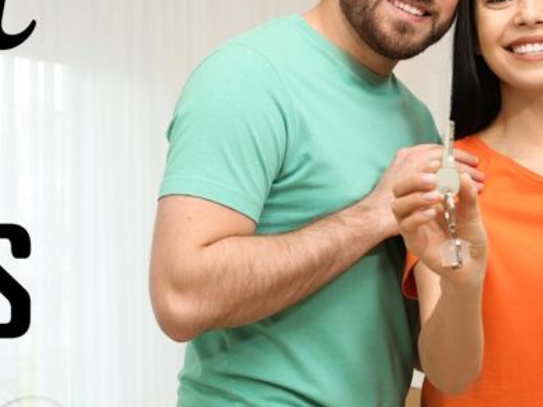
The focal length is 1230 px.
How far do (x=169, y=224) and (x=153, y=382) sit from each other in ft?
9.84

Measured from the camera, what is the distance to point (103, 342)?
13.5 ft

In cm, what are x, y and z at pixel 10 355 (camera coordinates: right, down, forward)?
(-83, 48, 386)

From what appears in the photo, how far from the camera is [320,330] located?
1.35 meters

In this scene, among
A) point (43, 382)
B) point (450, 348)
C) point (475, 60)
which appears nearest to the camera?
point (450, 348)

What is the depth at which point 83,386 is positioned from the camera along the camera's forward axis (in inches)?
159

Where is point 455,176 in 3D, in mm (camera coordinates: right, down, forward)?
(169, -25, 1159)

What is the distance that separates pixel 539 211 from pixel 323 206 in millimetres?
237

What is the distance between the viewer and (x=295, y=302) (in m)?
1.32

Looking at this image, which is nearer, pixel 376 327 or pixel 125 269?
pixel 376 327

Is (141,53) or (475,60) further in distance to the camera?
(141,53)

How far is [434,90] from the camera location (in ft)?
17.1

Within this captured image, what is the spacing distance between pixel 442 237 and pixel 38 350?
2903 millimetres

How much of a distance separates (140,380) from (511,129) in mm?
2893

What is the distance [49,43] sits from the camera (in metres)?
4.12

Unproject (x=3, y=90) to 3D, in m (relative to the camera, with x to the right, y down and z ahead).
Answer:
(-0.88, -0.37, 3.99)

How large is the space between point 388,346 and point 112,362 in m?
2.83

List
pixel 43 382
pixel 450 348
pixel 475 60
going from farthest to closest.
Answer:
pixel 43 382
pixel 475 60
pixel 450 348

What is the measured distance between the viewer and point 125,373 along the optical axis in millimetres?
4148

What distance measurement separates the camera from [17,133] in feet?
13.1

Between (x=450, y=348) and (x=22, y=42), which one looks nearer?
(x=450, y=348)

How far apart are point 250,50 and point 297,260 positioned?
268 millimetres

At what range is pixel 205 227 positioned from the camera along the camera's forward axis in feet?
4.23
